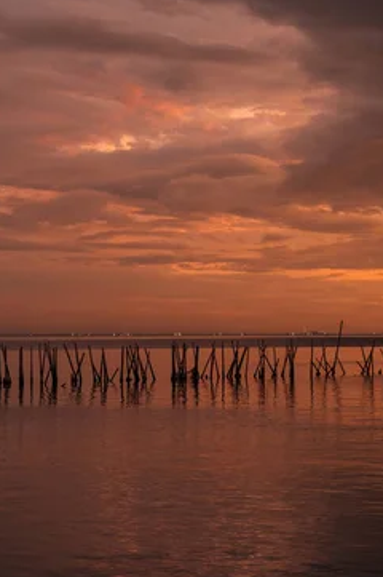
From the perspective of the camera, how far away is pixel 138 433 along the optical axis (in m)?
31.9

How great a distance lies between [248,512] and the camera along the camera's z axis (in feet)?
59.9

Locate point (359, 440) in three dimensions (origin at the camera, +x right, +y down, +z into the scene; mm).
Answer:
(5231, 4729, 29818)

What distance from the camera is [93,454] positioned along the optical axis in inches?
1047

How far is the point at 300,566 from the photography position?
14019 millimetres

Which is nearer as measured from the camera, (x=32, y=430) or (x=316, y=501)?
(x=316, y=501)

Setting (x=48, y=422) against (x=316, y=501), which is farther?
(x=48, y=422)

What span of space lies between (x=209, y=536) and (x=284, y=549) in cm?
152

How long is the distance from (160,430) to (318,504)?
1419 centimetres

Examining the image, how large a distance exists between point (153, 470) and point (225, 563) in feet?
31.5

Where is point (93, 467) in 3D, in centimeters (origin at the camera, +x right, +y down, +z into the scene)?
(-250, 457, 2422)

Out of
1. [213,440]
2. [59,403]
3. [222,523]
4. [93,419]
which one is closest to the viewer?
[222,523]

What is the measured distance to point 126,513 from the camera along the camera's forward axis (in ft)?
59.6

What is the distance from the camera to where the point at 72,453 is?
2697cm

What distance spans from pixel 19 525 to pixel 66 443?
12101mm

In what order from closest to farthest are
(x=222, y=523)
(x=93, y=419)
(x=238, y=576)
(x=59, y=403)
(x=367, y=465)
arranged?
(x=238, y=576) → (x=222, y=523) → (x=367, y=465) → (x=93, y=419) → (x=59, y=403)

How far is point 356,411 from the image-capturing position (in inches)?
1571

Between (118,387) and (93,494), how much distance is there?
37304 mm

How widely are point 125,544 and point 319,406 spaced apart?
2766cm

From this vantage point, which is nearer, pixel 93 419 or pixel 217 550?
pixel 217 550

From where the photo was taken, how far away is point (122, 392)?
5245 centimetres

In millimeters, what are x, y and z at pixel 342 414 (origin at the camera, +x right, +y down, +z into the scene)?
(6038, 5072, 38425)

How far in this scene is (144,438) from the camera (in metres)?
30.5
